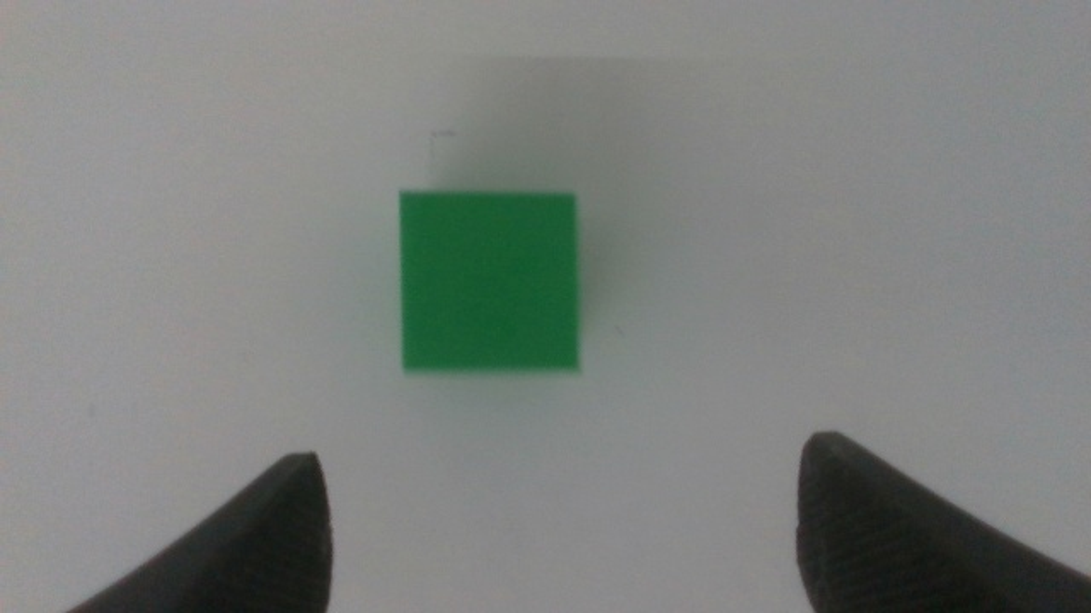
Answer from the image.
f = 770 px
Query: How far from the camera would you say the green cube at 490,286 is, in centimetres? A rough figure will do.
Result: ~21 centimetres
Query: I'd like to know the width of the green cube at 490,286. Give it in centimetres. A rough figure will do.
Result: ~5 centimetres
